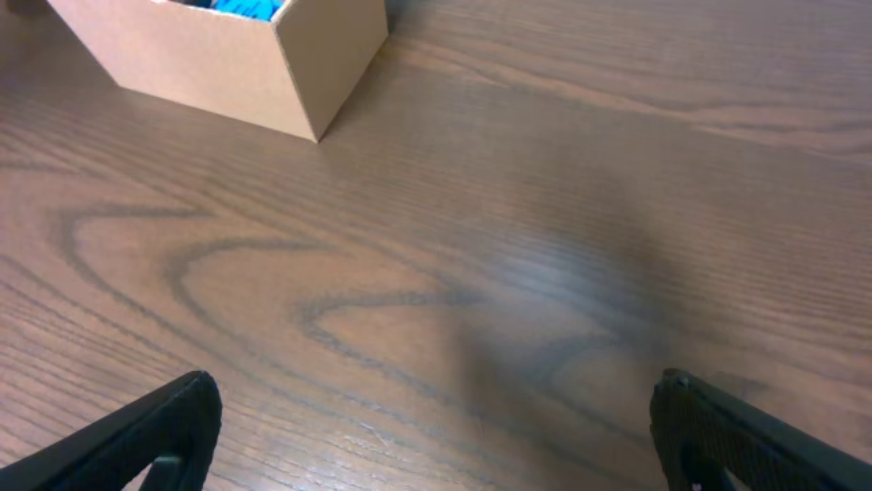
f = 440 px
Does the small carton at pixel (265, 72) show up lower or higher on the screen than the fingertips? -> higher
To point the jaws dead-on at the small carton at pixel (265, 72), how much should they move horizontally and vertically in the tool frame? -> left 0.109 m, then up 0.053 m
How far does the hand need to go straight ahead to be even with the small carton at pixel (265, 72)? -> 0.231 m
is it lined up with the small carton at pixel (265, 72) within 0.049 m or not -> no
